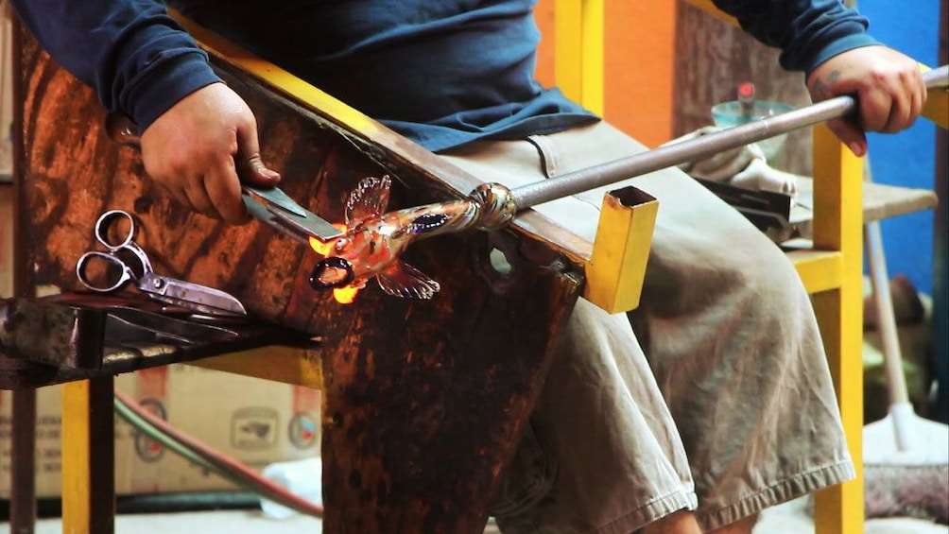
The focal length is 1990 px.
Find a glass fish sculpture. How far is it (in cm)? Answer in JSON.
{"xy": [384, 243], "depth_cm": 161.6}
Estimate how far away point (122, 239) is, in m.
1.962
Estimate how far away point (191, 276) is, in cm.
192.9
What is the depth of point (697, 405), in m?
1.979
